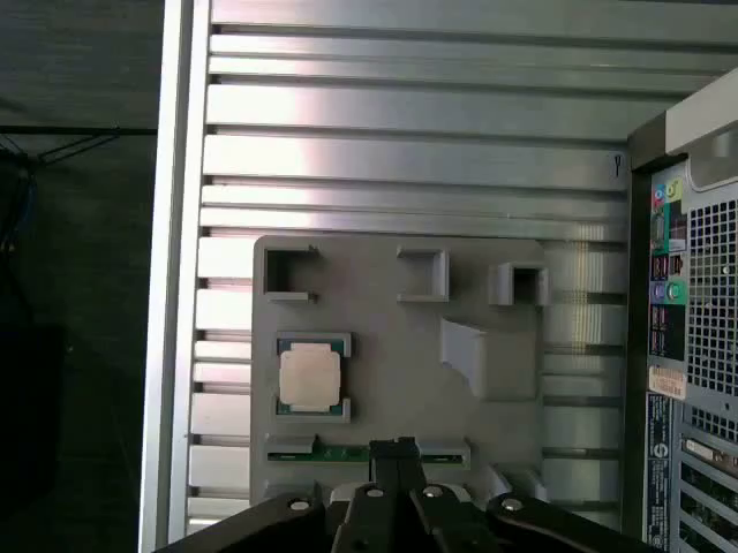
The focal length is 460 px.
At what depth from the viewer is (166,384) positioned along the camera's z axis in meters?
0.35

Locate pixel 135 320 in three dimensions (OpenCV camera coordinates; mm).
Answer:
(-608, 104, 1197)

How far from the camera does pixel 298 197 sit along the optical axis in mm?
353

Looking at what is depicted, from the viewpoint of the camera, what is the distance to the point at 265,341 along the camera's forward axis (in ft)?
1.12

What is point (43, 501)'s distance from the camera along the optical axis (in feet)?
3.90

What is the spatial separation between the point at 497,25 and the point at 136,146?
1.14 meters

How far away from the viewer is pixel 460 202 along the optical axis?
35.3cm

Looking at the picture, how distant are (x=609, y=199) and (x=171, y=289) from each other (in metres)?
0.35

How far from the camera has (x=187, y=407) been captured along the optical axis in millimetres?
348

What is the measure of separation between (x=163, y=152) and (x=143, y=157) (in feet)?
3.28

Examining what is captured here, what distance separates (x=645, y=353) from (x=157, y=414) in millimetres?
367

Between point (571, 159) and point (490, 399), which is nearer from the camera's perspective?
point (490, 399)

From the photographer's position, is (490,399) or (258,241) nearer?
(490,399)

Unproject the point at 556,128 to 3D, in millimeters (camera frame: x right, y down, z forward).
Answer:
(147, -119, 353)

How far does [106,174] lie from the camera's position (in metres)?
1.22

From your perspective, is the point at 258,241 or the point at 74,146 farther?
the point at 74,146

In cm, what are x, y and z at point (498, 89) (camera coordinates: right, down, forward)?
(10.3, -15.0, 35.4)

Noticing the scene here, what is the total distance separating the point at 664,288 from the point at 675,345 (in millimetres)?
40

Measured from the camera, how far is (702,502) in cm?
29.8

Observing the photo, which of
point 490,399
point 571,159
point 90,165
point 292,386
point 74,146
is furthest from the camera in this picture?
point 90,165

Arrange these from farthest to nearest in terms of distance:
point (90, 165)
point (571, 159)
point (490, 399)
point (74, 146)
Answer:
point (90, 165) → point (74, 146) → point (571, 159) → point (490, 399)

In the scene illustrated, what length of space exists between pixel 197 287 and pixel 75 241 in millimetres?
1084

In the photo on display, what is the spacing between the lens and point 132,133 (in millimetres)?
1123
